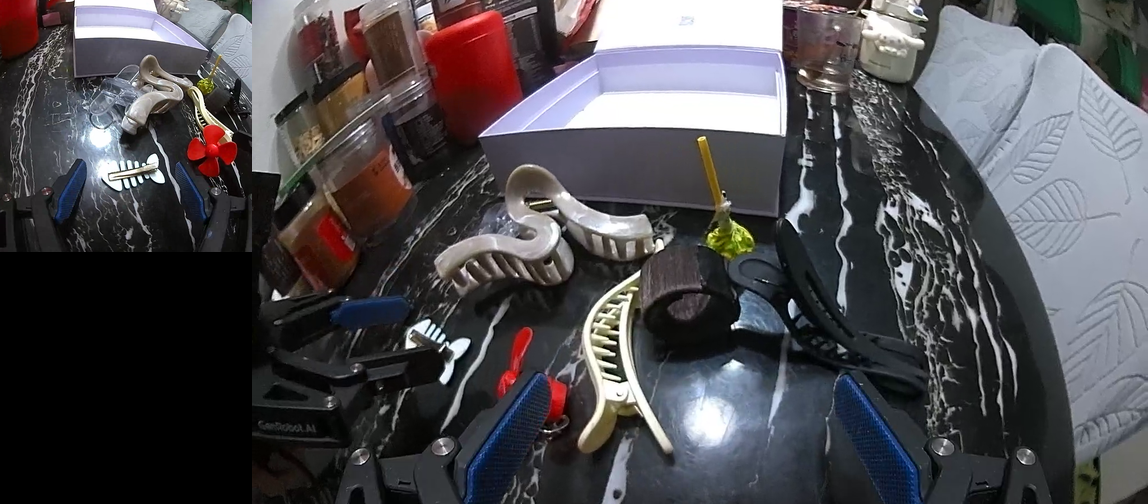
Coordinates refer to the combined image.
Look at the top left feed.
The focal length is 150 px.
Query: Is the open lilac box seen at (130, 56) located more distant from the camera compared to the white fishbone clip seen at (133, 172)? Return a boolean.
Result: True
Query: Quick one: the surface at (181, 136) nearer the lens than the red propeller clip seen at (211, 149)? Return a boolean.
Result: False
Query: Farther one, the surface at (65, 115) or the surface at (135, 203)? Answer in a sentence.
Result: I think the surface at (65, 115).
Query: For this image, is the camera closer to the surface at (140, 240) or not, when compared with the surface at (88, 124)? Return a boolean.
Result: True
